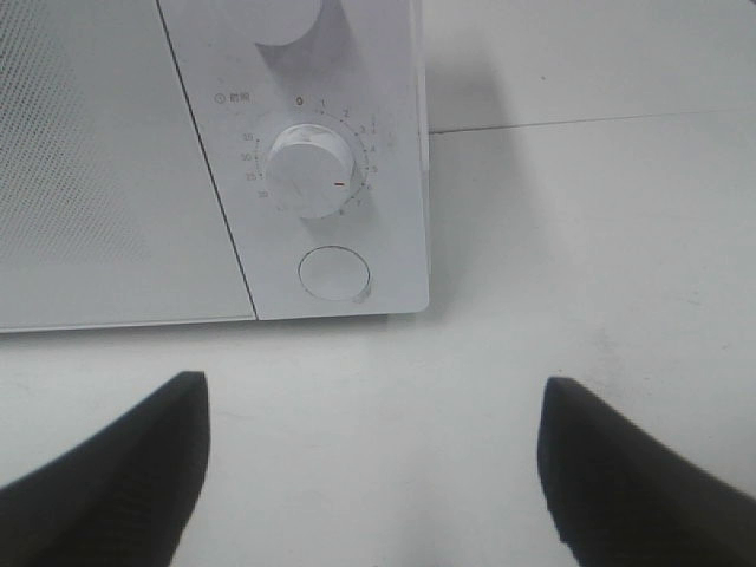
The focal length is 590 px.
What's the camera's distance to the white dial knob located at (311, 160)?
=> 23.8 cm
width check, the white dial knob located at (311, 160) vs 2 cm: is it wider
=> yep
